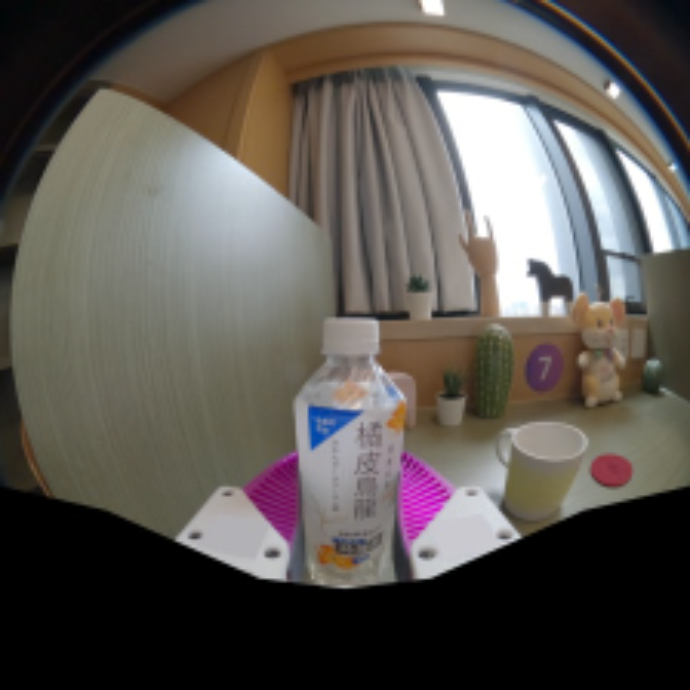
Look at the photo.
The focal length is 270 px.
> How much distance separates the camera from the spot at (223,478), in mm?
201 mm
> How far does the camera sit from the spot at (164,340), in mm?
155 mm
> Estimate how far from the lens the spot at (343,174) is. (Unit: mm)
827 mm
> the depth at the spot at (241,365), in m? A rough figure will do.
0.25 m
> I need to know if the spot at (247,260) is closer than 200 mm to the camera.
nope
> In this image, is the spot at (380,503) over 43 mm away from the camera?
yep
